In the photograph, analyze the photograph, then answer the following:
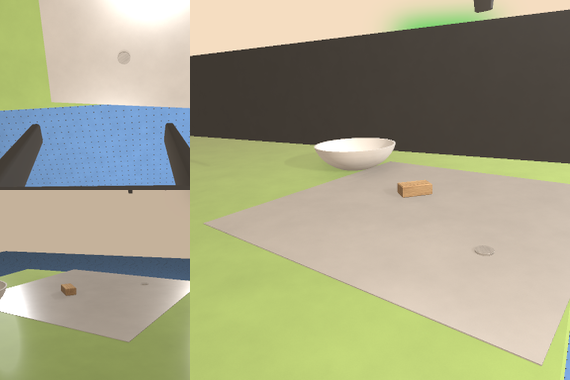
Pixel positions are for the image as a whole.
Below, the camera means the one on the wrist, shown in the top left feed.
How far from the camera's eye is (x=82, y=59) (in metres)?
0.39

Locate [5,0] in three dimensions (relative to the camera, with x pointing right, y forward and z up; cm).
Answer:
(-12.8, 36.4, 13.6)

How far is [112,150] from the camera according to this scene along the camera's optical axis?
125.5 centimetres

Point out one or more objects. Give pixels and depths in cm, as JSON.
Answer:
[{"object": "coin", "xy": [124, 58], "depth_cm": 37.9}]

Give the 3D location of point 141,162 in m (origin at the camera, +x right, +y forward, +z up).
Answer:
(0.260, 1.275, -0.381)

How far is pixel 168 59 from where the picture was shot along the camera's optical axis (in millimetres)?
373

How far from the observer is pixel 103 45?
14.81 inches

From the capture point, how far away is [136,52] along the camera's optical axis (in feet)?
1.23

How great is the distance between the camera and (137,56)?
1.236 ft

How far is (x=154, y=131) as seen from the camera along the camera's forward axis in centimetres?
117.1

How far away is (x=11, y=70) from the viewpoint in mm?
414
